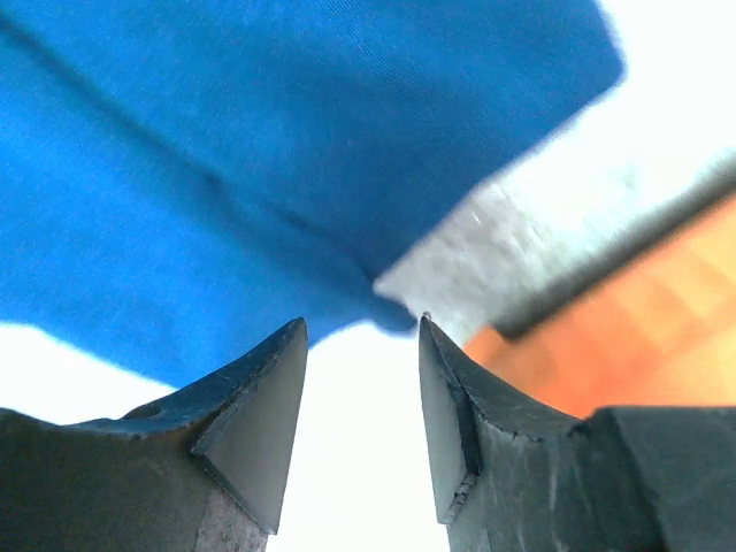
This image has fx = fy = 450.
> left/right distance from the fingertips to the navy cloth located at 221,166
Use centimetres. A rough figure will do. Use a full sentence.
The side offset from the fingertips to the navy cloth located at 221,166 works out to 4 centimetres to the left.
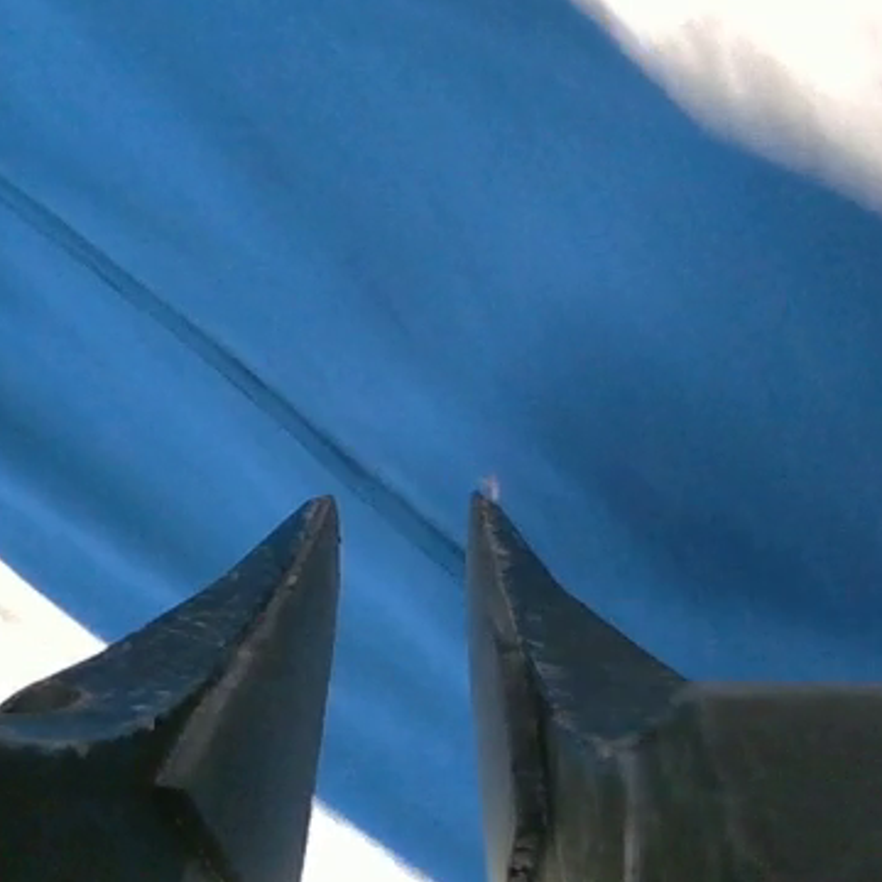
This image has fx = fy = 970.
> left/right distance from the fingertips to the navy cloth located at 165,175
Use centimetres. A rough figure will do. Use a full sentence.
The side offset from the fingertips to the navy cloth located at 165,175 works out to 5 centimetres to the left.
